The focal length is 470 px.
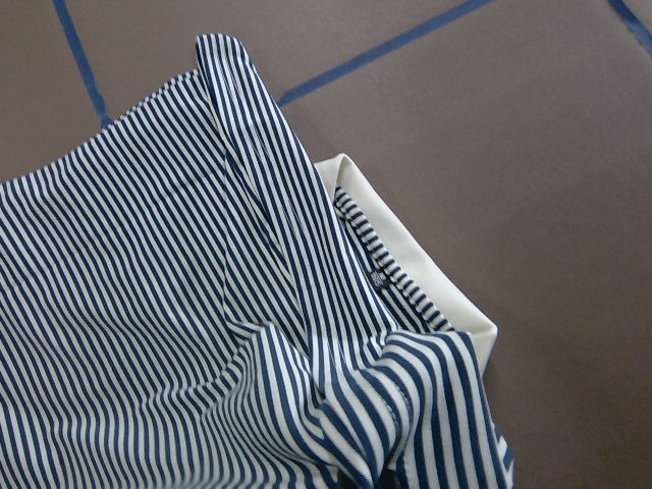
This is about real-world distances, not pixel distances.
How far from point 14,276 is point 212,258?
15.4 centimetres

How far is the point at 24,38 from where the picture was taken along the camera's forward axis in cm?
41.1

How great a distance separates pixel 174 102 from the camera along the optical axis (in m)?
0.360

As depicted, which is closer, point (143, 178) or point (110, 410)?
point (110, 410)

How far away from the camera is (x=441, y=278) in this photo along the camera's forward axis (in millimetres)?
318

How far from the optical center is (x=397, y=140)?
1.145 feet

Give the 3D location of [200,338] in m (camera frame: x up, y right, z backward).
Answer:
(-0.065, -0.087, -0.322)

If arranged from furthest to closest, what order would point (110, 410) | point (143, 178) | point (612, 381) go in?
point (143, 178)
point (110, 410)
point (612, 381)

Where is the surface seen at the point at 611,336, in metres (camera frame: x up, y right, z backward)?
(-0.060, 0.182, -0.300)

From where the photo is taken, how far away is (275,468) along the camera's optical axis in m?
0.276

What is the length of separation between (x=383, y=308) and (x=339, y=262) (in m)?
0.042

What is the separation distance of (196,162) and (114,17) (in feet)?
0.550

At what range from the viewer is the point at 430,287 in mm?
317

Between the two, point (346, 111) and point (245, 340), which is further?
point (346, 111)

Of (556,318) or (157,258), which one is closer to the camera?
(556,318)

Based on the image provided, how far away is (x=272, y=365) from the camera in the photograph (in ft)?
0.968

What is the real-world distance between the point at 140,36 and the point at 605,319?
1.363ft

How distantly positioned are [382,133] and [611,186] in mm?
163

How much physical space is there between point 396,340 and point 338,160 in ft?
0.428

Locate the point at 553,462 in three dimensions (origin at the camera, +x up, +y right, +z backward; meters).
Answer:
(-0.134, 0.138, -0.286)

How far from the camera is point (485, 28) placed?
1.193 feet

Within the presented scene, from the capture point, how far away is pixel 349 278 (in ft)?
1.015

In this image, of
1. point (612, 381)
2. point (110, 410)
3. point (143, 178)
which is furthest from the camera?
point (143, 178)
